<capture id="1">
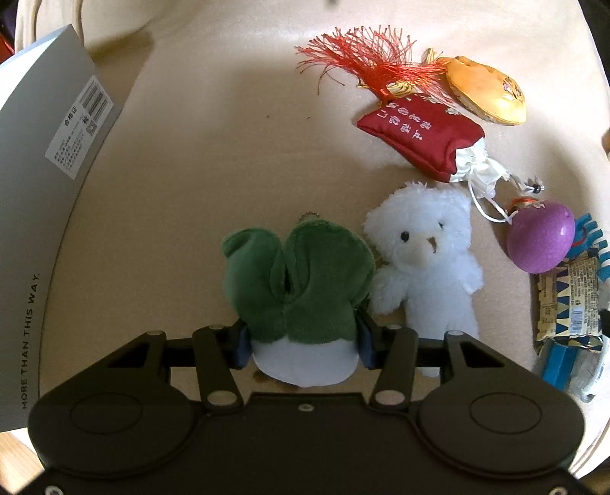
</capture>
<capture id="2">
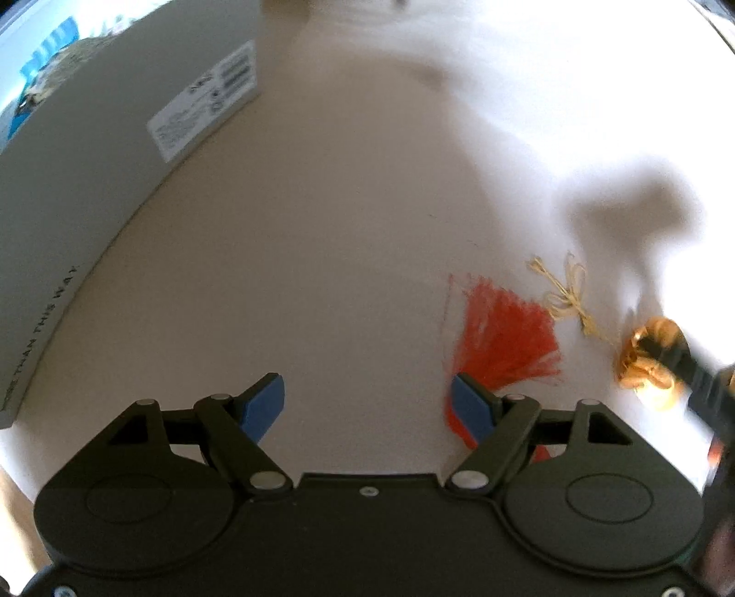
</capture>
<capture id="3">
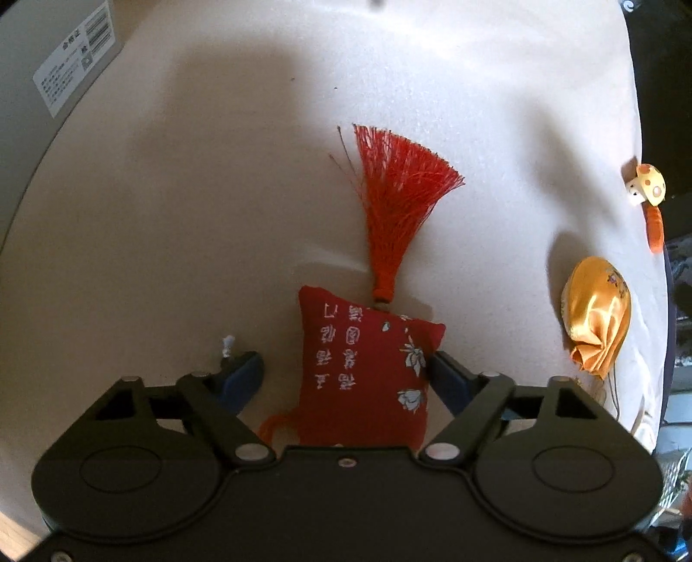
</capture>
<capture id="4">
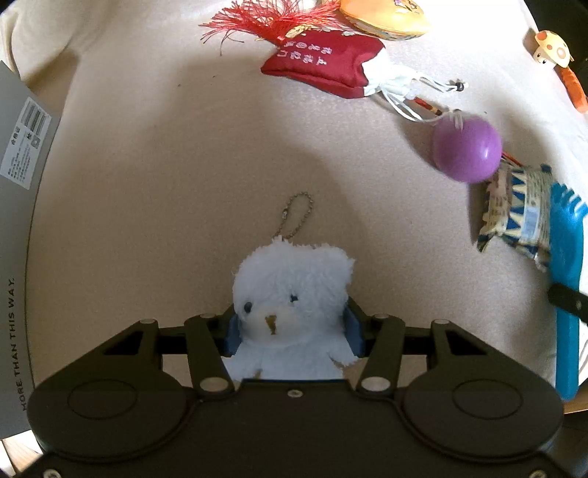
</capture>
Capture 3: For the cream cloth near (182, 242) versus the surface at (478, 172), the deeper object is the surface at (478, 172).
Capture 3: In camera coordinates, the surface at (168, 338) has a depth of 5.1 inches.
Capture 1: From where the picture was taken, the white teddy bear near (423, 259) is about 5.6 inches away.
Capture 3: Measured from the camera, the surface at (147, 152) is 5.5 inches away.
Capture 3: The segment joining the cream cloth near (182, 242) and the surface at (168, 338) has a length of 1.8 inches.
